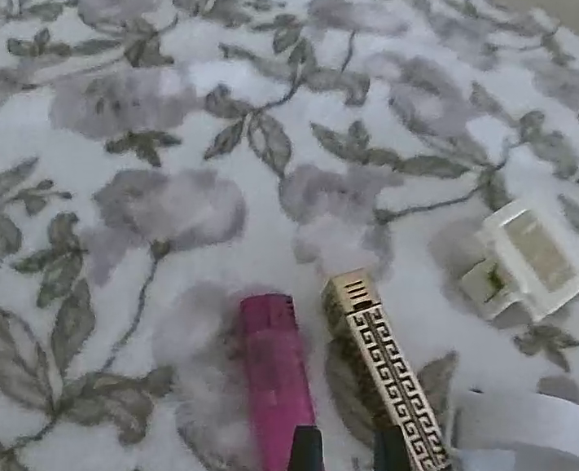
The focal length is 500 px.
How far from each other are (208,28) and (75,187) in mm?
132

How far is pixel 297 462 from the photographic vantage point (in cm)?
9.6

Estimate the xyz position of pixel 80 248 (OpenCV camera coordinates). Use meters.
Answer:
(-0.088, 0.003, 0.199)

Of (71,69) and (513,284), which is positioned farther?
(71,69)

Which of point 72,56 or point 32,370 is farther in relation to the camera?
point 72,56

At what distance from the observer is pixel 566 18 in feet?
1.302

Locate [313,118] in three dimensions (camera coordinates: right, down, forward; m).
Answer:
(0.011, -0.060, 0.251)

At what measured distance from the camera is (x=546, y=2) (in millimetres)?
395

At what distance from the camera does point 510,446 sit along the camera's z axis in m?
0.138

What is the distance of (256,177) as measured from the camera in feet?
0.748

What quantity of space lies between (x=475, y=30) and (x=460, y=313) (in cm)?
22.6

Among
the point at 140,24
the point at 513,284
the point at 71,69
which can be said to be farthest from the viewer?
the point at 140,24

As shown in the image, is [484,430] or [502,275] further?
[502,275]

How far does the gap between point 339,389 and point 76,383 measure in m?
0.100

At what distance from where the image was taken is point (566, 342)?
0.205 meters

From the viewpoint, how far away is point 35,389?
6.54 inches

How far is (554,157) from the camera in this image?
25.9 cm

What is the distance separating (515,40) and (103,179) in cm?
29.9

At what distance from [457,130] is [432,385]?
0.466 feet

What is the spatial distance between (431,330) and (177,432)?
11.0 centimetres

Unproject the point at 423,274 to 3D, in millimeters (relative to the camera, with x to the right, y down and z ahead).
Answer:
(58, 16, 213)

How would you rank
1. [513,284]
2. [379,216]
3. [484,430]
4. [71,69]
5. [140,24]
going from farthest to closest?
[140,24]
[71,69]
[379,216]
[513,284]
[484,430]

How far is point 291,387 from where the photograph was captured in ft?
0.567
